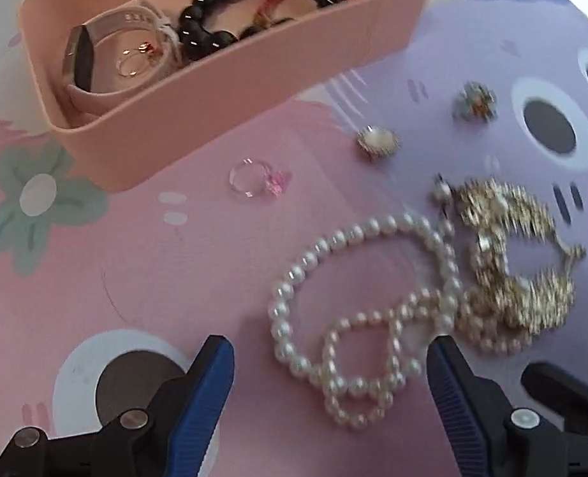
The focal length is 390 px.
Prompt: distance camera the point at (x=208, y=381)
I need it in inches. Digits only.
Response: 3.8

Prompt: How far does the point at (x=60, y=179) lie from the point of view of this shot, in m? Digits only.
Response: 0.157

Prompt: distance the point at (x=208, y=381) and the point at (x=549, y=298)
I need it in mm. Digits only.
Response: 141

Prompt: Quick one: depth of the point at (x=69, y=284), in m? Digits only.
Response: 0.142

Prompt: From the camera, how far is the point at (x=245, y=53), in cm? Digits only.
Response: 13.2

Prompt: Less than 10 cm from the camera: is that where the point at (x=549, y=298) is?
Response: No

